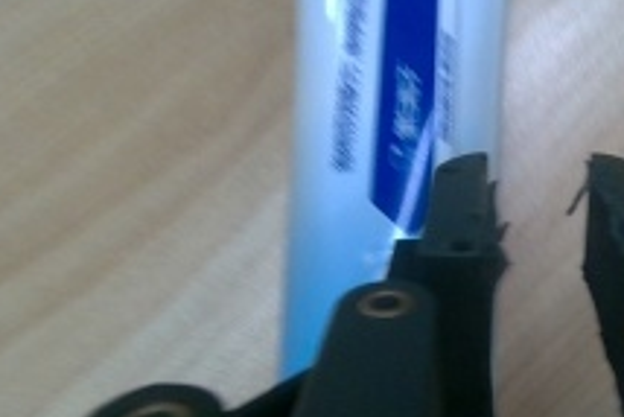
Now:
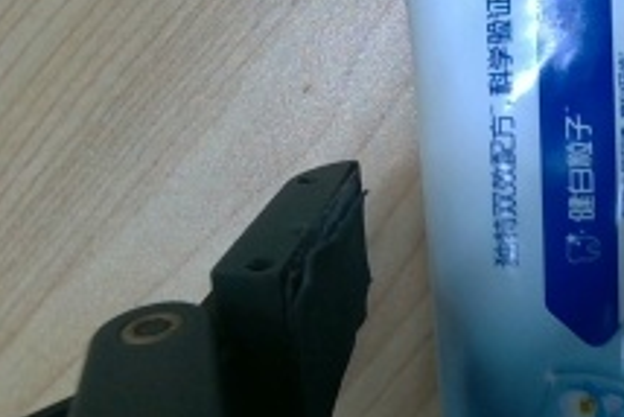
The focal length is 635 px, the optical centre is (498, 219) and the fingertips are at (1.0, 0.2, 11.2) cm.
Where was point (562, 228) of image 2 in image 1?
[388, 139]
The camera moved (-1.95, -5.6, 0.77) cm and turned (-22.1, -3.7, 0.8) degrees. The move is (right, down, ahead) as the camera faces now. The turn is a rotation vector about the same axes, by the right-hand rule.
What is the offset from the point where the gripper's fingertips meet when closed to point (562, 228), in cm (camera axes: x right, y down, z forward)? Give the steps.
Match in image 1: (388, 139)
Lens distortion: small
Corrected for the turn = (388, 139) rotated by (22.1, 3.7, -0.8) degrees = (415, -133)
Shift in y = -133 - 228 = -361 px
Pixels from centre = -133 - 219 = -352 px
Depth = (focal length · move down - pixels from centre · move ahead) / shift = (635 · (-5.6) - (-352) · 0.77) / (-361) = (-3556 - (-271.04)) / (-361) = -3284.96 / (-361) = 9.1 cm
Right of the camera = (x - centre x) · depth / focal length = (562 - 498) · 9.1 / 635 = 0.9 cm
Down from the camera = (y - centre y) · depth / focal length = (228 - 219) · 9.1 / 635 = 0.1 cm
From the fingertips = (right, down, depth) - fingertips = (0.9, 0.1, 9.1) - (1.0, 0.2, 11.2) = (-0.1, -0.1, -2.1) cm
If I closed now, would that point be between the fingertips? yes
